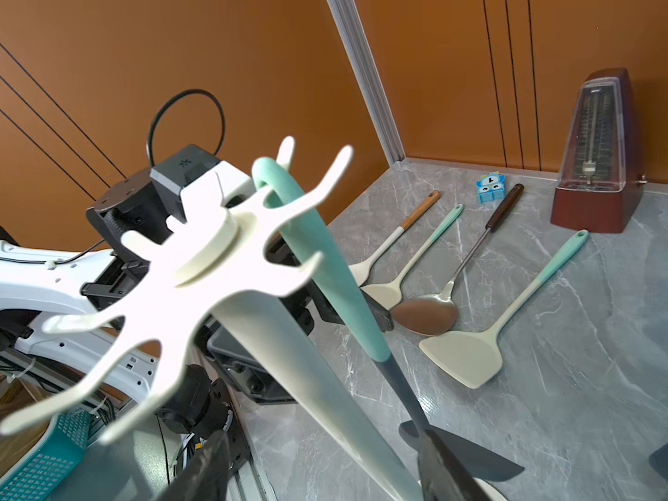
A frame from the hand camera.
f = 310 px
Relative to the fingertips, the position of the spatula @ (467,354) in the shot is higher.
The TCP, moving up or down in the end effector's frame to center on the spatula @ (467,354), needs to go 19.6 centimetres down.
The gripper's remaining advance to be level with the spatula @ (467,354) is 27.0 centimetres.
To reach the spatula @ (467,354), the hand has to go right.
